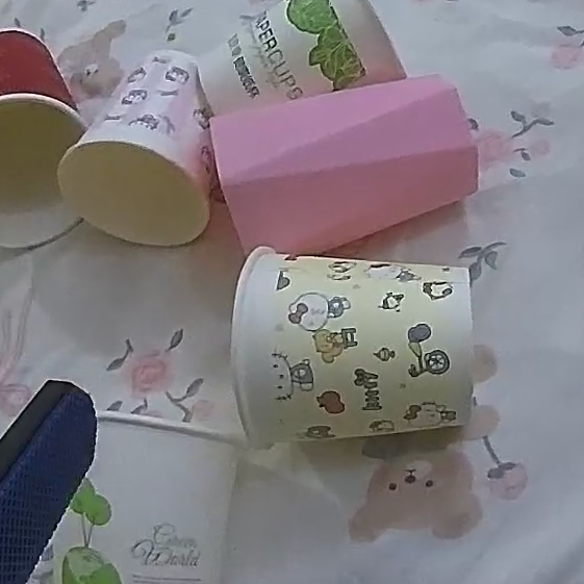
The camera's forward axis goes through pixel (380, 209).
> Could you estimate the x, y, z coordinates of the cartoon cup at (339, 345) relative to the camera? I'd like them in m, and the axes are x forward, y left, z up.
[0.186, 0.005, -0.042]
